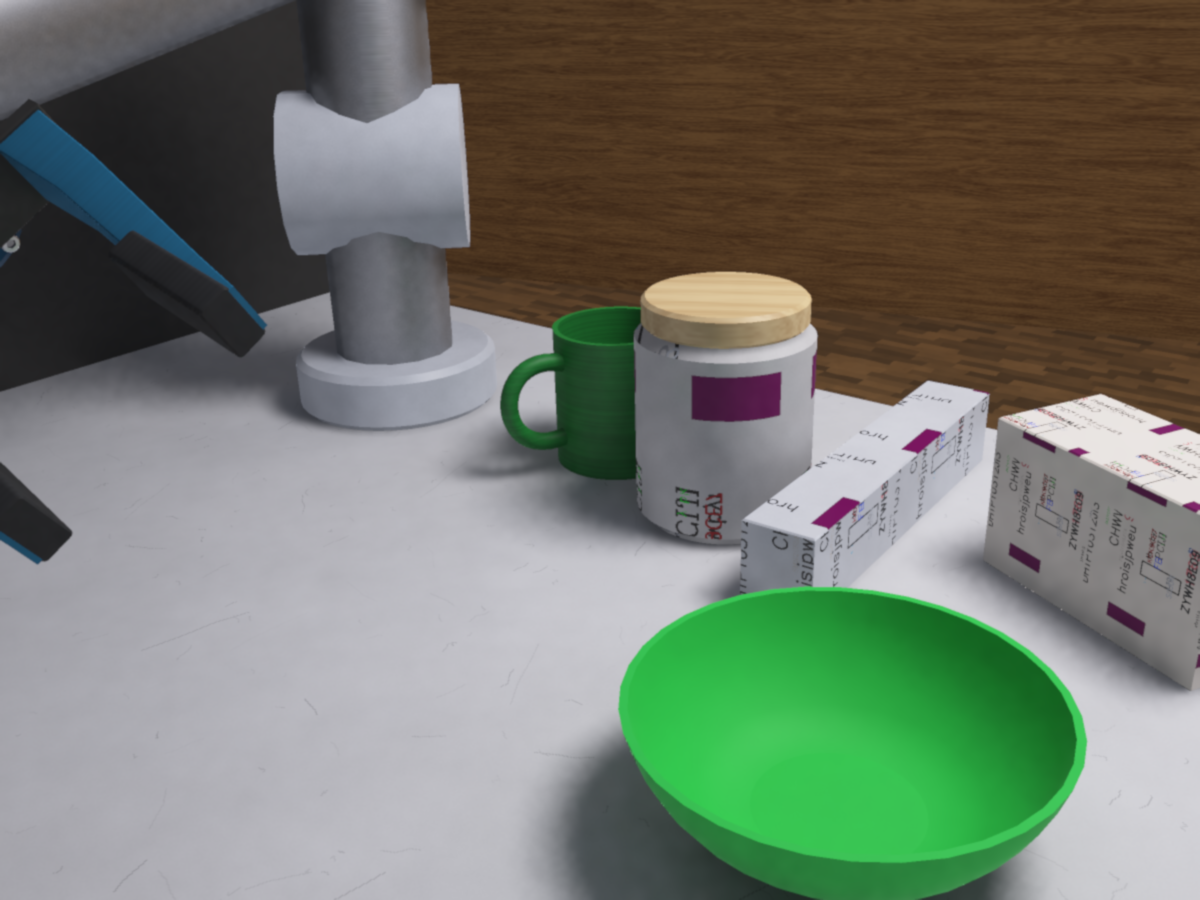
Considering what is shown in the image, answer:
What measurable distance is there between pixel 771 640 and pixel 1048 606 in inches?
6.06

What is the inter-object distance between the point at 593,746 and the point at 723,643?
2.46 inches

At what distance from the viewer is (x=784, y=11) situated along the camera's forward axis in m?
2.895

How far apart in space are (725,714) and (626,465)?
9.48 inches

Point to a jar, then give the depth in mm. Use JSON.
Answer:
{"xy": [721, 399], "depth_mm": 560}

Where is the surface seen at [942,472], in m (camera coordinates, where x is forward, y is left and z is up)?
(0.627, -0.178, -0.012)

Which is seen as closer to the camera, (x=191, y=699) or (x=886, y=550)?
(x=191, y=699)

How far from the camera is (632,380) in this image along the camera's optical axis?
2.122 feet

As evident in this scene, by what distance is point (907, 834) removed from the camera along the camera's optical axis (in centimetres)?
40.0

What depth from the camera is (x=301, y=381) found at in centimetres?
76.3

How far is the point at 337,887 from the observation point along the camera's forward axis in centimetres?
39.1

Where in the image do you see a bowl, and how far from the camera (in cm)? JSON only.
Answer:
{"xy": [851, 740], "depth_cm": 44.5}

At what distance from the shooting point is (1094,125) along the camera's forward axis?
2.721 meters

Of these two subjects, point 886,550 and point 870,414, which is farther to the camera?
point 870,414

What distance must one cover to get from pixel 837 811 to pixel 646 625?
0.464 ft

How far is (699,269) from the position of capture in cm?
323.6

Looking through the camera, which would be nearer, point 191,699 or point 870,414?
point 191,699

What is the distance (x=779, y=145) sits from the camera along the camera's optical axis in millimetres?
3023

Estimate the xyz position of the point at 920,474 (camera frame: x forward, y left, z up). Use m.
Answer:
(0.600, -0.159, -0.012)
